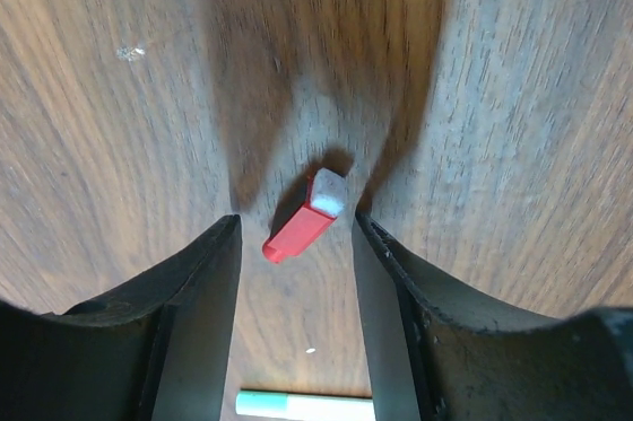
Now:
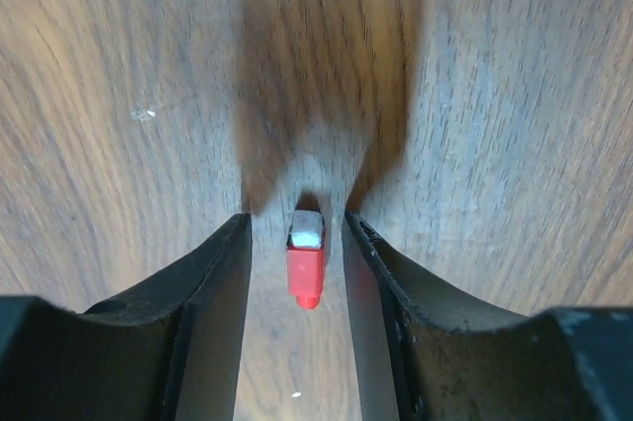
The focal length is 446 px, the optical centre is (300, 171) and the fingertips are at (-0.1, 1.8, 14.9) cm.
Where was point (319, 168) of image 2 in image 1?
[336, 112]
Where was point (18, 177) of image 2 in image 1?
out of view
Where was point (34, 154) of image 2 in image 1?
[12, 103]
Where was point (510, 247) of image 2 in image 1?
[550, 197]
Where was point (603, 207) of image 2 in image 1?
out of view
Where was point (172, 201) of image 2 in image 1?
[170, 153]
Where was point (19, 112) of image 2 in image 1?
out of view
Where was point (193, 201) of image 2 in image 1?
[194, 153]
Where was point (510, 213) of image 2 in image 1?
[554, 159]
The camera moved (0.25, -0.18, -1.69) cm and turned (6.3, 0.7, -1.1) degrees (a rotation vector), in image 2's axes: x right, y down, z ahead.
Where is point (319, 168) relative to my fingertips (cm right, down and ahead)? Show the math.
Same point in image 1: (336, 112)
Lens distortion: small
With the camera's turn undone = (336, 112) rotated by (-6.3, -0.7, 1.1) degrees = (331, 162)
Disparity in x = 331 - 319 = 12 px
Pixels from centre = 331 - 300 = 31 px
Depth = (focal length × move right - pixels from centre × move ahead) / disparity = (446 × 0.25 - 31 × (-1.69)) / 12 = (111.5 - (-52.39)) / 12 = 163.89 / 12 = 13.7 cm
Right of the camera = (x - centre x) × depth / focal length = (319 - 300) × 13.7 / 446 = 0.6 cm
Down from the camera = (y - centre y) × depth / focal length = (168 - 171) × 13.7 / 446 = -0.1 cm
From the fingertips = (right, down, depth) - fingertips = (0.6, -0.1, 13.7) - (-0.1, 1.8, 14.9) = (0.7, -1.9, -1.2) cm
Would the fingertips close on that exact spot? no
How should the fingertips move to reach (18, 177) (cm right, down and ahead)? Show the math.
Same point in image 1: out of view, so can't triangulate
Estimated depth ≈ 15.8 cm
Right of the camera = (x - centre x) × depth / focal length = (18 - 300) × 15.8 / 446 = -10.0 cm
Down from the camera = (y - centre y) × depth / focal length = (177 - 171) × 15.8 / 446 = 0.2 cm
From the fingertips = (right, down, depth) - fingertips = (-10.0, 0.2, 15.8) - (-0.1, 1.8, 14.9) = (-9.9, -1.6, 0.9) cm
Would the fingertips close on that exact spot? no
